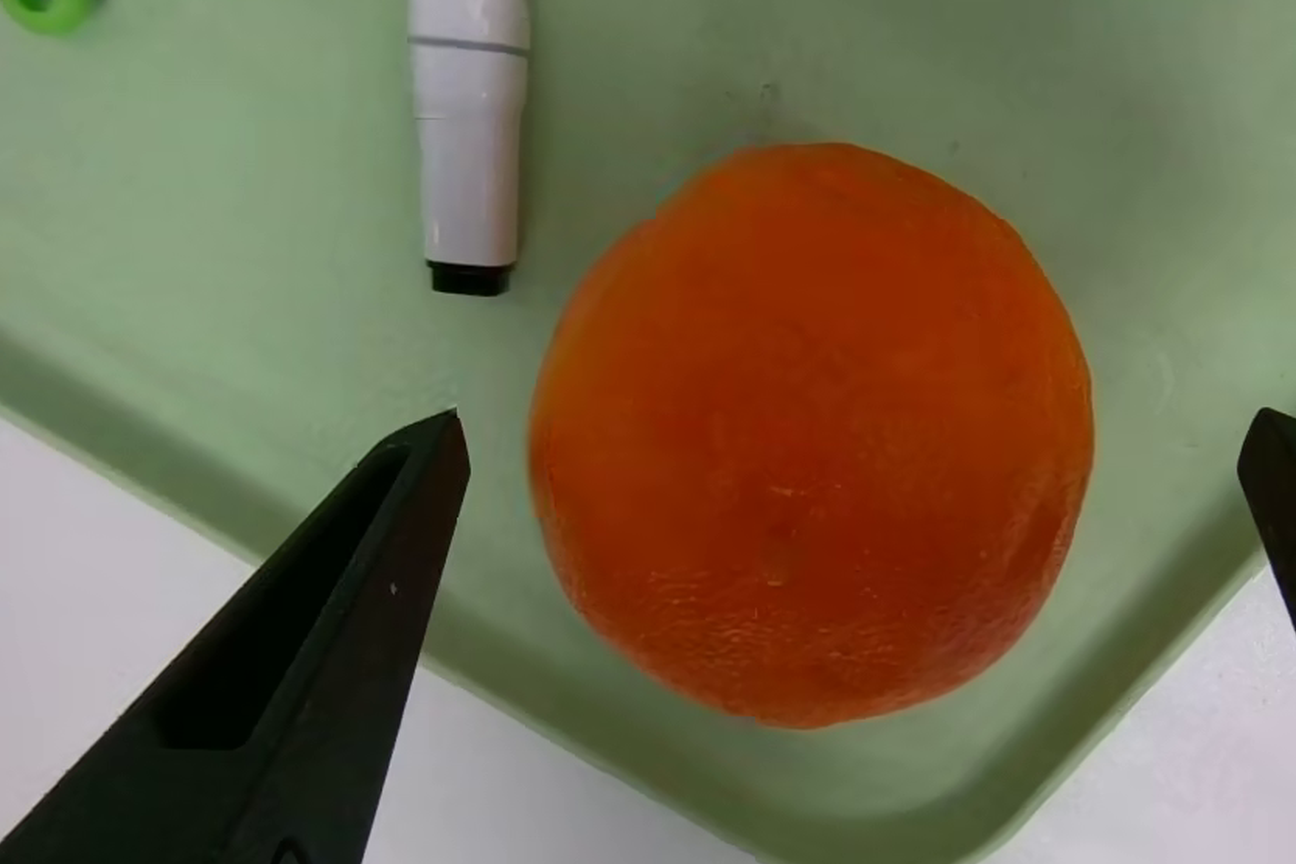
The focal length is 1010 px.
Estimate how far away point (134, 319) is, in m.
0.176
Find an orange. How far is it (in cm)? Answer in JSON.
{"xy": [813, 420], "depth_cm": 10.1}
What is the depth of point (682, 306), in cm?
10.4
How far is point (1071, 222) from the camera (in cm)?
16.2
